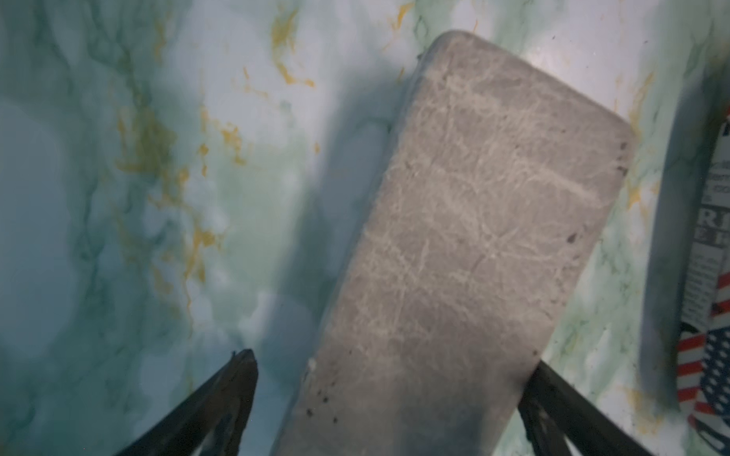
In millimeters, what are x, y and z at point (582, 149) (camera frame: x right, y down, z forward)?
(57, -19, 64)

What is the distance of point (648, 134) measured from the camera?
101 millimetres

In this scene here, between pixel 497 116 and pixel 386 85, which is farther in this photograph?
pixel 386 85

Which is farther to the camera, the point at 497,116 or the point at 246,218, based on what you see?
the point at 246,218

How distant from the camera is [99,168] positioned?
97mm

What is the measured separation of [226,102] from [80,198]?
0.197 feet

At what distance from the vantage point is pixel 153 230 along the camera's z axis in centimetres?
10.1

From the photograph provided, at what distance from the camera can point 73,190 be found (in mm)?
98

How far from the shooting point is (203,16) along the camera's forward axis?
8.9cm

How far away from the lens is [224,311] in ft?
0.354

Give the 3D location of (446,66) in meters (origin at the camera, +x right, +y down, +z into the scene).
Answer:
(0.021, -0.038, 0.063)

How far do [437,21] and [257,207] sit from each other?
0.300 ft

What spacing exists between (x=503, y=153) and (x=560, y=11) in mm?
74

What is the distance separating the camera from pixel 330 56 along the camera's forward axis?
9.2 centimetres

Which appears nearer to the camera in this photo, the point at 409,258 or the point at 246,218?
the point at 409,258

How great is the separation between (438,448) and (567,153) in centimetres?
8.6

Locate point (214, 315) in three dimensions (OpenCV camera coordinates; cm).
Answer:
(-5.8, 3.1, 10.8)

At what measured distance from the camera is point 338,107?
0.095 metres

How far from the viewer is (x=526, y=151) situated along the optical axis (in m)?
0.065

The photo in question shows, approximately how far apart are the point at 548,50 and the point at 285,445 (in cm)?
15.4

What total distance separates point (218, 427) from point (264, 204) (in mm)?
70
